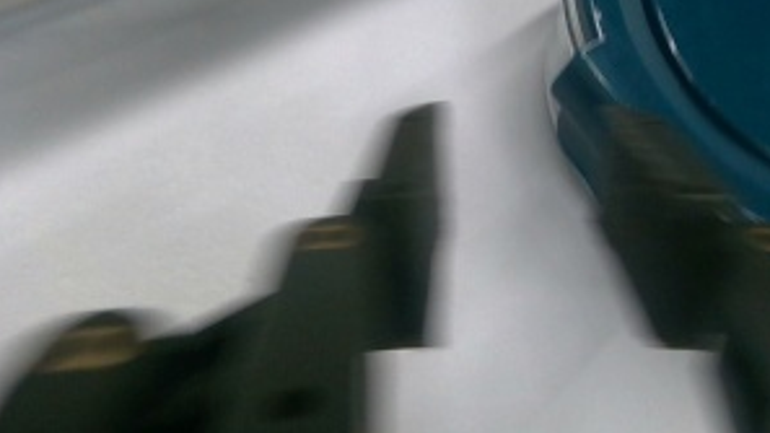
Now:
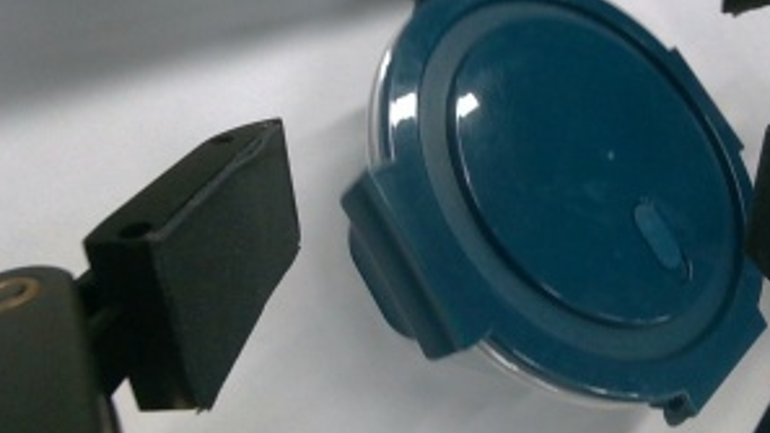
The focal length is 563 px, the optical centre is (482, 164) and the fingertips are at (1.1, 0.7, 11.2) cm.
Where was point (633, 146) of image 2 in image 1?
out of view
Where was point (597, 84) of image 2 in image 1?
out of view
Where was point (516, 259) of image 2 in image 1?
[738, 129]
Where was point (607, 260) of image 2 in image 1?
out of view
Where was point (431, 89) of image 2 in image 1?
out of view
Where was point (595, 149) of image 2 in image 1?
out of view
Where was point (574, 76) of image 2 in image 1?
out of view
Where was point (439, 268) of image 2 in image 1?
[661, 139]
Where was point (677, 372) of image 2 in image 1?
out of view
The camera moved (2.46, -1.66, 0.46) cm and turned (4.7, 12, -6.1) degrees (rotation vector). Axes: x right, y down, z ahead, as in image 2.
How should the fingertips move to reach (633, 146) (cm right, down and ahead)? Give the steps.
Match in image 1: out of view, so can't triangulate
Depth by eye ≈ 18.7 cm
Right of the camera = (x − centre x) × depth / focal length = (633 − 482) × 18.7 / 563 = 5.0 cm
Down from the camera = (y − centre y) × depth / focal length = (146 − 164) × 18.7 / 563 = -0.6 cm
From the fingertips = (right, down, depth) − fingertips = (5.0, -0.6, 18.7) − (1.1, 0.7, 11.2) = (3.9, -1.3, 7.5) cm
Between the fingers? no
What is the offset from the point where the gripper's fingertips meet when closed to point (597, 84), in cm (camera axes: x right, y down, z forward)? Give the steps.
Match in image 1: out of view, so can't triangulate
Depth by eye ≈ 19.1 cm
Right of the camera = (x − centre x) × depth / focal length = (597 − 482) × 19.1 / 563 = 3.9 cm
Down from the camera = (y − centre y) × depth / focal length = (84 − 164) × 19.1 / 563 = -2.7 cm
From the fingertips = (right, down, depth) − fingertips = (3.9, -2.7, 19.1) − (1.1, 0.7, 11.2) = (2.8, -3.4, 7.9) cm
Between the fingers? no
